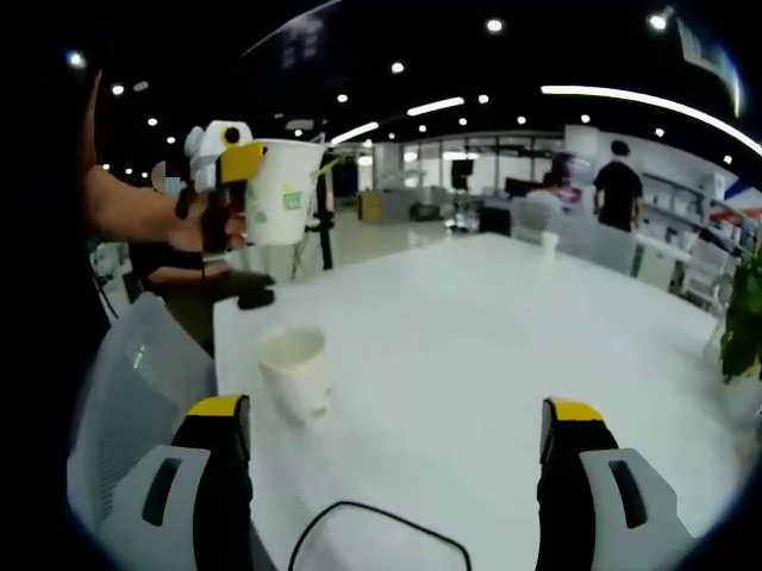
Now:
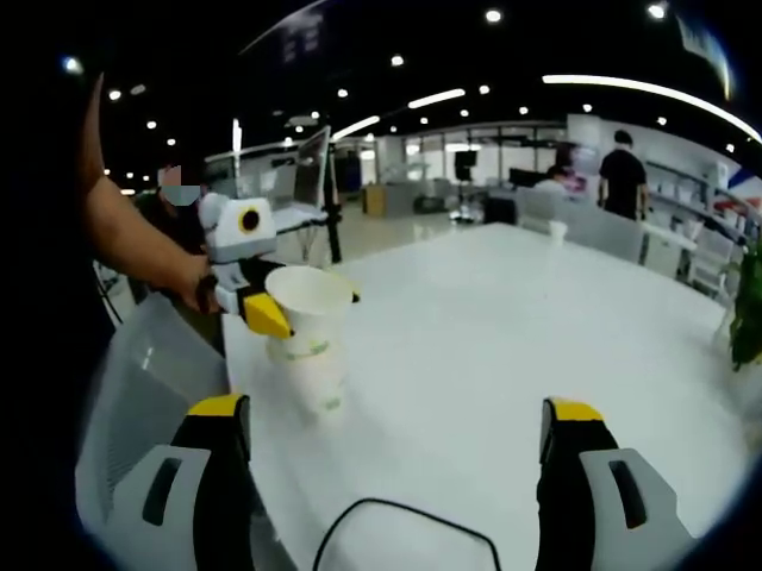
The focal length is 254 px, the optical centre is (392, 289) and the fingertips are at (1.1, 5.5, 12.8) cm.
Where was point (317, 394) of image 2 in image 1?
[304, 401]
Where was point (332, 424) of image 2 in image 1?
[320, 431]
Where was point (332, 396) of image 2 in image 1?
[319, 404]
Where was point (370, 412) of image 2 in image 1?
[361, 417]
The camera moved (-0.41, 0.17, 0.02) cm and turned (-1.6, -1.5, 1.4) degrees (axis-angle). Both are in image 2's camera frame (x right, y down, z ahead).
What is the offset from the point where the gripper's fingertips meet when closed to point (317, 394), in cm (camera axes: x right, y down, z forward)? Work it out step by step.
In image 1: (304, 401)
Lens distortion: too large to triangulate
Estimated depth ≈ 22.5 cm
Right of the camera ≈ -7.4 cm
Down from the camera ≈ 10.2 cm
From the fingertips = (right, down, depth) − fingertips = (-7.4, 10.2, 22.5) − (1.1, 5.5, 12.8) = (-8.5, 4.7, 9.7) cm
Would closing now pinch that exact spot? no
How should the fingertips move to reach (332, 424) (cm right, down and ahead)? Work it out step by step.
In image 1: (320, 431)
Lens distortion: too large to triangulate
Estimated depth ≈ 25.5 cm
Right of the camera ≈ -6.8 cm
Down from the camera ≈ 15.4 cm
From the fingertips = (right, down, depth) − fingertips = (-6.8, 15.4, 25.5) − (1.1, 5.5, 12.8) = (-7.9, 9.9, 12.7) cm
Would closing now pinch that exact spot? no
